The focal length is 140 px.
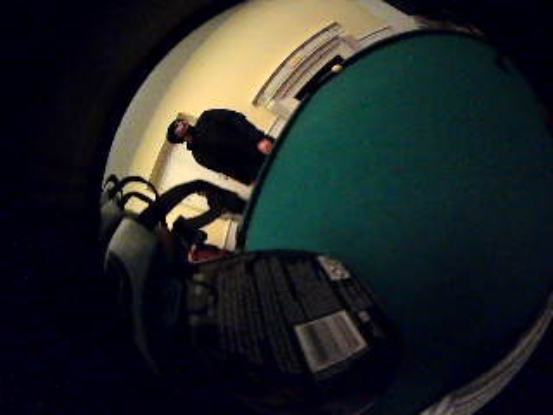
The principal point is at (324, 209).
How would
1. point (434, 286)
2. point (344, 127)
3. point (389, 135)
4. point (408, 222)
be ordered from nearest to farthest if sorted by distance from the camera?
point (434, 286), point (408, 222), point (389, 135), point (344, 127)

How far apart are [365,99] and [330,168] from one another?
17.2 centimetres

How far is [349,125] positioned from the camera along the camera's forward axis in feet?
0.749

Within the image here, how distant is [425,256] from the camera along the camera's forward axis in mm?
89

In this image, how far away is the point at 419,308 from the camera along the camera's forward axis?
0.075m

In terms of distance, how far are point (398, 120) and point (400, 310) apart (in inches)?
8.70

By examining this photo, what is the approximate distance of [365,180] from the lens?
0.167 m

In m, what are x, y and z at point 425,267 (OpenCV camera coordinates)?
(0.080, 0.046, 0.086)

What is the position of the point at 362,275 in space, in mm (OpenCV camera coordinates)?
(37, 66, 127)

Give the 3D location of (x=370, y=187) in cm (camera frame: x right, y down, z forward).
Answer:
(5.4, -2.5, 15.8)

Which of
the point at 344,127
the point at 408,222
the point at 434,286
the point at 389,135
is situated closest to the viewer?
the point at 434,286

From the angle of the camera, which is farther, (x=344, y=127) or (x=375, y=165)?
(x=344, y=127)

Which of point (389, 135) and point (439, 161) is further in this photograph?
point (389, 135)

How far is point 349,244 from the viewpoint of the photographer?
0.502ft

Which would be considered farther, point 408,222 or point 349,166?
point 349,166

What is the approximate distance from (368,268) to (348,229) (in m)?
0.053

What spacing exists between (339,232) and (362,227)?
32mm

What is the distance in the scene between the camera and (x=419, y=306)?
0.250ft

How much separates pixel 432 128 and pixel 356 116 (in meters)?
0.152

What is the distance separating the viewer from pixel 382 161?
0.155 metres

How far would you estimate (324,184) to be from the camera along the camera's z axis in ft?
0.745

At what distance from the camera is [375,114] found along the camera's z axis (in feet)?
0.615

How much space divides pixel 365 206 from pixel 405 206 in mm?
47
